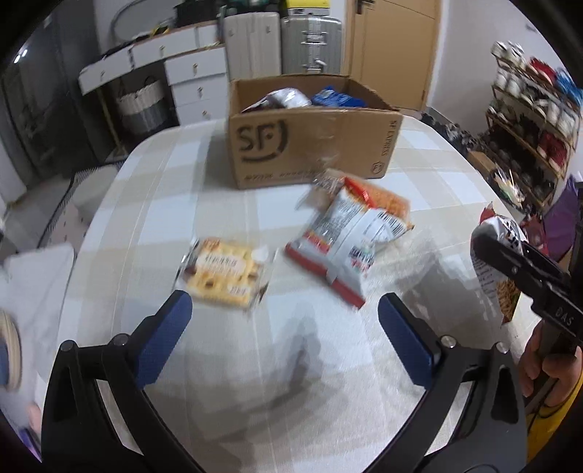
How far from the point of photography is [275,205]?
27.1 centimetres

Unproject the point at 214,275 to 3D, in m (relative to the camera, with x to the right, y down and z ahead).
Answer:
(-0.065, 0.044, 0.198)

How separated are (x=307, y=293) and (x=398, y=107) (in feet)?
7.66

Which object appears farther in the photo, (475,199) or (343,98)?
(475,199)

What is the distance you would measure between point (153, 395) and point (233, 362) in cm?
8.7

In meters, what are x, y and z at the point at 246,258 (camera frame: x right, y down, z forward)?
(-0.036, 0.029, 0.210)

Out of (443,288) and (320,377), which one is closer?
(320,377)

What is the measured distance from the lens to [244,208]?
270 millimetres

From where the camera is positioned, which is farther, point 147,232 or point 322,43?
point 322,43

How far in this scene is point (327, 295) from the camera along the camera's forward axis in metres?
0.20

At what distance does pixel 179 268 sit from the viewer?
217mm

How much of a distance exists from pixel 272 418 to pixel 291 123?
0.27 m

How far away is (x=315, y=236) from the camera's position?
7.98 inches

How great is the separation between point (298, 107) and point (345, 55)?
1.83 meters

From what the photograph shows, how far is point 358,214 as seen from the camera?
193 millimetres

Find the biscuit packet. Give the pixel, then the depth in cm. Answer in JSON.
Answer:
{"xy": [226, 271], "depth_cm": 20.0}

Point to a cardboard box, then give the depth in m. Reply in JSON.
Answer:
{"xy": [310, 146], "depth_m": 0.244}

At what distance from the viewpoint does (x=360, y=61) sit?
144.0 cm

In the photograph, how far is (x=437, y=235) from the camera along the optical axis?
9.19 inches
